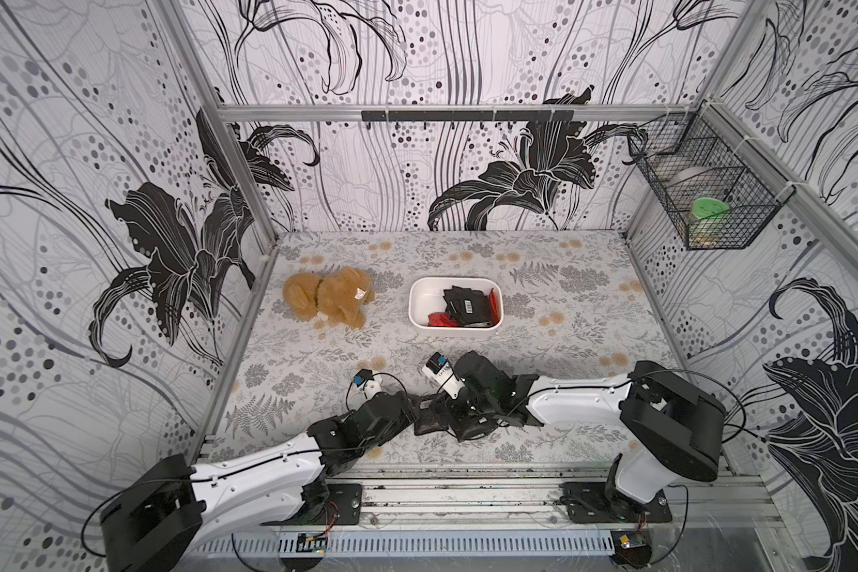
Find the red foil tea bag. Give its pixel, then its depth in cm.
(434, 318), 100.2 cm
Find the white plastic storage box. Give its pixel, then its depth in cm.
(425, 294), 106.7 cm
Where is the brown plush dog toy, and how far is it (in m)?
(342, 296), 0.943 m
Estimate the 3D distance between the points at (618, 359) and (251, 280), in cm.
107.3
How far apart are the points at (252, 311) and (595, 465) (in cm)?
97.0
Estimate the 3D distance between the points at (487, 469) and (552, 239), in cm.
72.1
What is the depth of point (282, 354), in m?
0.975
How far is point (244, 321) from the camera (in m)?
1.088
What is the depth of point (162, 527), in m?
0.422
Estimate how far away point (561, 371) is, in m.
0.938
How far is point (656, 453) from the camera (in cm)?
47.5
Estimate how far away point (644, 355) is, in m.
0.963
